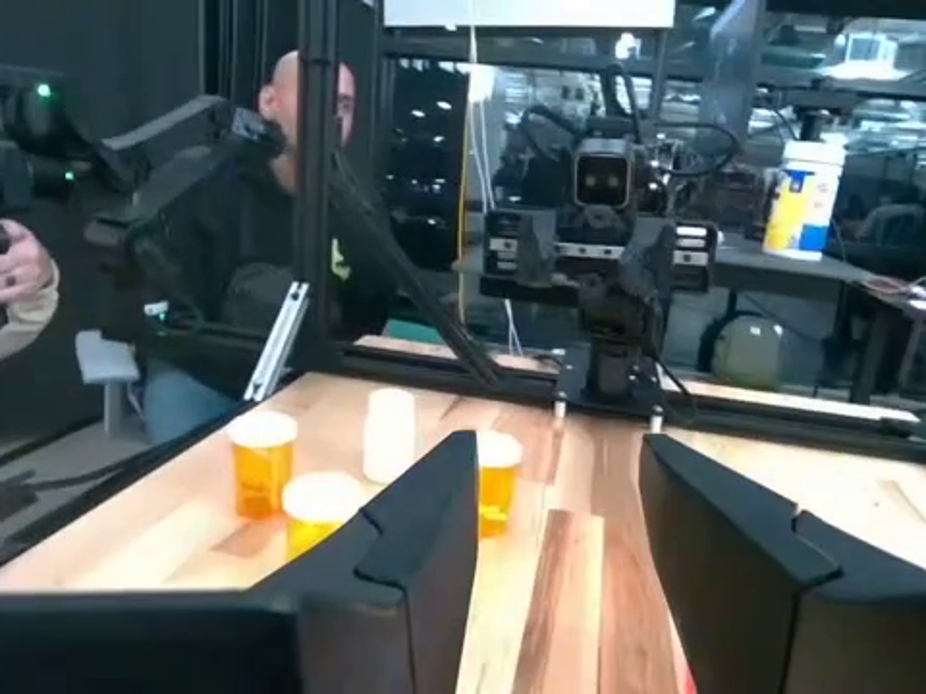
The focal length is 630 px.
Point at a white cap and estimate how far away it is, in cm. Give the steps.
Location: (263, 427)
Opposite edges: (226, 429), (298, 429)
Size in pixels = 298 - 226 = 72 px
Real size ~ 4.9 cm
Depth = focal length * real size / size in pixels = 630 * 4.9 / 72 = 42.9 cm
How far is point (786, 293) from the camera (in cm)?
118.6
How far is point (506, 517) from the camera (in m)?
0.47
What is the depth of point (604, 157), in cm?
49.2
